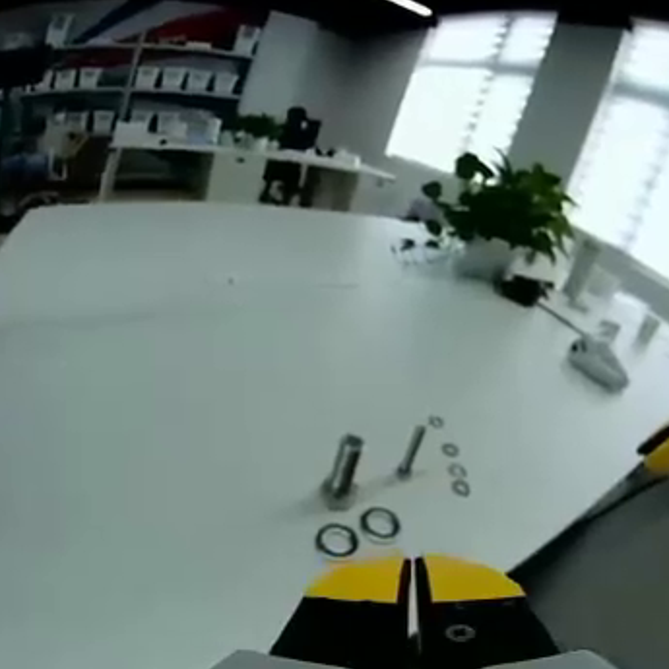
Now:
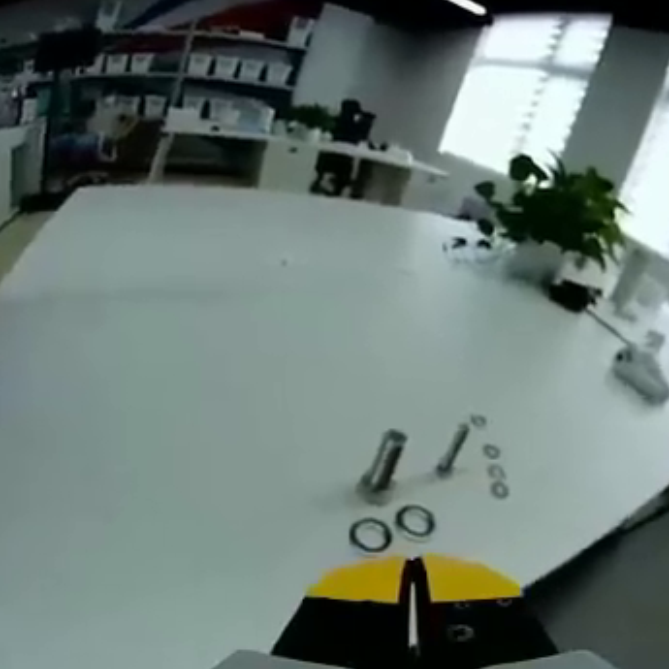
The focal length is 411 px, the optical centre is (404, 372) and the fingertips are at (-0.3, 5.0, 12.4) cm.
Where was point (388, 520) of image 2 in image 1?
[353, 525]
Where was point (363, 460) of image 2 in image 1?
[321, 467]
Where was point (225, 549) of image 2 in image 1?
[192, 566]
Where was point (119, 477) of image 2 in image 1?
[84, 502]
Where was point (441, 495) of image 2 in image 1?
[403, 496]
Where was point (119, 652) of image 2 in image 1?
out of view
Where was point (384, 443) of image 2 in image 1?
[342, 448]
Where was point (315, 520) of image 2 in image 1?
[278, 532]
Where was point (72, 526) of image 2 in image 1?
[43, 553]
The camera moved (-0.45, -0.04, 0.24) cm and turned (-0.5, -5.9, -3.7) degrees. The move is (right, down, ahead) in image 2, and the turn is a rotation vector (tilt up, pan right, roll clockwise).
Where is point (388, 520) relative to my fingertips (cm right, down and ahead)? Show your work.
Same point in image 1: (353, 525)
Lens distortion: small
With the camera's turn undone = (353, 525) rotated by (0.5, 5.9, 3.7) degrees = (386, 517)
Disparity in y = 517 − 520 = -3 px, too small to triangulate
Depth ≈ 32.6 cm
Right of the camera ≈ -1.3 cm
Down from the camera ≈ 12.3 cm
Offset = (right, down, depth) − fingertips = (-1.3, 12.3, 32.6) − (-0.3, 5.0, 12.4) = (-1.0, 7.3, 20.2) cm
Would closing now pinch that exact spot? no
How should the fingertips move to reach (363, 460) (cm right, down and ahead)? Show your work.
Same point in image 1: (321, 467)
Lens distortion: small
With the camera's turn undone = (321, 467) rotated by (0.5, 5.9, 3.7) degrees = (359, 458)
Disparity in x = 359 − 363 = -4 px, too small to triangulate
Depth ≈ 37.3 cm
Right of the camera = (x − centre x) × depth ÷ focal length = (363 − 404) × 37.3 ÷ 411 = -3.7 cm
Down from the camera = (y − centre y) × depth ÷ focal length = (460 − 372) × 37.3 ÷ 411 = 8.0 cm
Offset = (right, down, depth) − fingertips = (-3.7, 8.0, 37.3) − (-0.3, 5.0, 12.4) = (-3.4, 3.0, 24.9) cm
Would closing now pinch that exact spot? no
